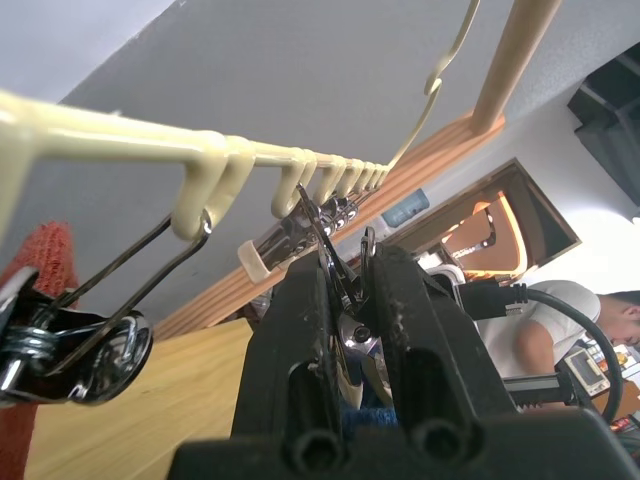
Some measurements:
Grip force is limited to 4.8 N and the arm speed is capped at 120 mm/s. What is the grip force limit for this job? 4.8 N
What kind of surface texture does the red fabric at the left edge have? Fuzzy
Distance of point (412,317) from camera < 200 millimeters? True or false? true
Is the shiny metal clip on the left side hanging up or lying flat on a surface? Hanging up
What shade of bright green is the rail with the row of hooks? It's not green; it's cream
